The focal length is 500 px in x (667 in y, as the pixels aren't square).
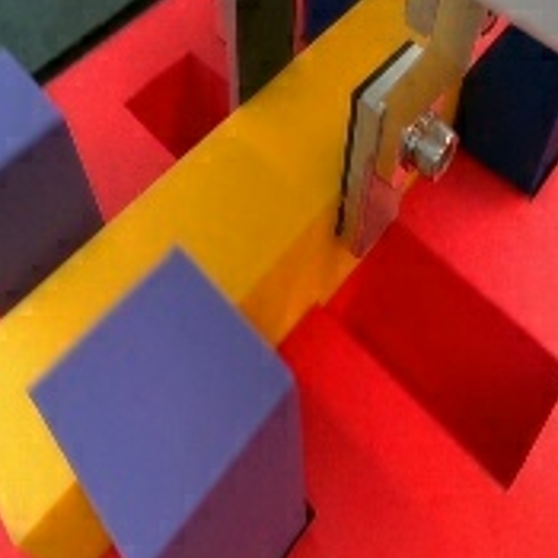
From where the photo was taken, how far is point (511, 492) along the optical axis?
0.12 m

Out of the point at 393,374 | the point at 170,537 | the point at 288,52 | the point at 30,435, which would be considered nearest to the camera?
the point at 170,537

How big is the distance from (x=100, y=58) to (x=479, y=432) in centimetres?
18.5

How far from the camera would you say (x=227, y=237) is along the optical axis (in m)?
0.12

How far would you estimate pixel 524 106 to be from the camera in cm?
14.6

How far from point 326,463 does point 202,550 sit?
55 mm

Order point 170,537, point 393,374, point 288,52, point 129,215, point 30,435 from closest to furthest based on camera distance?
1. point 170,537
2. point 30,435
3. point 129,215
4. point 288,52
5. point 393,374

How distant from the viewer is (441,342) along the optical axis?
0.547 feet

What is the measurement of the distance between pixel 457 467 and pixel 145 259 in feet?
0.28

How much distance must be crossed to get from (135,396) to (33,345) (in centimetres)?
4.2

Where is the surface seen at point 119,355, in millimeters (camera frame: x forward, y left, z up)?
(80, 26, -9)

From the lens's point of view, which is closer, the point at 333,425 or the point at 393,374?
the point at 333,425

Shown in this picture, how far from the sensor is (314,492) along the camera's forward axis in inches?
4.84

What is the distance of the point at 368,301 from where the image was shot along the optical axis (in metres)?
0.18

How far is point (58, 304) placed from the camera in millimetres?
111

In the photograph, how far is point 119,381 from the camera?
78 mm

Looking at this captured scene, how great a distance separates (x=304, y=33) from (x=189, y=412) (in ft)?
0.52

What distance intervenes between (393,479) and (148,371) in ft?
0.23

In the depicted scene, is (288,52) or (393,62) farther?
(288,52)

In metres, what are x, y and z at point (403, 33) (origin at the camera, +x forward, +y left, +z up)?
(0.153, -0.038, 0.057)

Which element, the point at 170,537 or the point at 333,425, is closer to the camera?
the point at 170,537

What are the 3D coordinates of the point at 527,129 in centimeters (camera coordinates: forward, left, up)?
(14.9, -7.5, 3.4)

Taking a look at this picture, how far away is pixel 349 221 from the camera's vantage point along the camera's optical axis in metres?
0.13
